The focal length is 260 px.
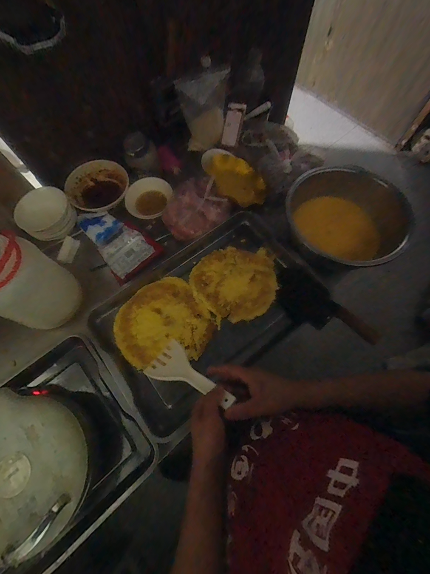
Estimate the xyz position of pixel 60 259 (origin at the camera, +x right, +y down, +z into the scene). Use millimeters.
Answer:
(-463, -82, 764)

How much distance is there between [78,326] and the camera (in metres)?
0.67

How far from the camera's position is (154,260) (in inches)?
30.50

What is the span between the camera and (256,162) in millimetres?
859

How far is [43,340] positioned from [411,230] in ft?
3.42

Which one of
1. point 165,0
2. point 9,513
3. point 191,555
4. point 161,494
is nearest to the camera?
point 191,555

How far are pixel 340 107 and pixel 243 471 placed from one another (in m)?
2.41

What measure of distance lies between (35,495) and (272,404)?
18.82 inches

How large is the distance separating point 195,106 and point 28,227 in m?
0.61

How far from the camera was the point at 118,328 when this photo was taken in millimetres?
671

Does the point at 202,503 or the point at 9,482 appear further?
the point at 9,482

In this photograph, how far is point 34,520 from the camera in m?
0.46

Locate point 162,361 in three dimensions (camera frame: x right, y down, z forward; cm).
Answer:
(-10.7, 15.3, 52.3)

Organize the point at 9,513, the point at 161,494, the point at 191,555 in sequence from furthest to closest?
1. the point at 161,494
2. the point at 9,513
3. the point at 191,555

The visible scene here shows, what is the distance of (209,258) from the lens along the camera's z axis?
29.55 inches

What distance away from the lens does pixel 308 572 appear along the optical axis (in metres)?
0.20

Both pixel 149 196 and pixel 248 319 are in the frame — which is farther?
pixel 149 196

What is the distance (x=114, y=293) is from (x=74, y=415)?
0.32 meters

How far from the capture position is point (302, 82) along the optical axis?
222.2 cm

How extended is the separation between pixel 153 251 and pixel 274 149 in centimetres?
51.5

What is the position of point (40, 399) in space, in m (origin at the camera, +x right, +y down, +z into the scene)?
(-0.371, 0.238, 0.542)

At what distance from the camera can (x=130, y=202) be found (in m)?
0.78

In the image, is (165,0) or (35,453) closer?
(35,453)
